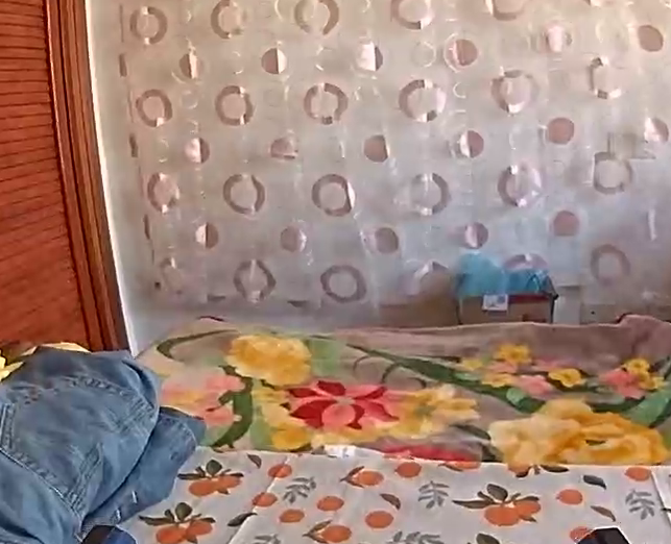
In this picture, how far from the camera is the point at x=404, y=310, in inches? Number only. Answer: 88.0
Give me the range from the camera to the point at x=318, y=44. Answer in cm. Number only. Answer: 212.1
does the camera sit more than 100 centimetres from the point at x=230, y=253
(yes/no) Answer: yes
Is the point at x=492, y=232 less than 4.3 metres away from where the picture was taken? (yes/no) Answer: yes
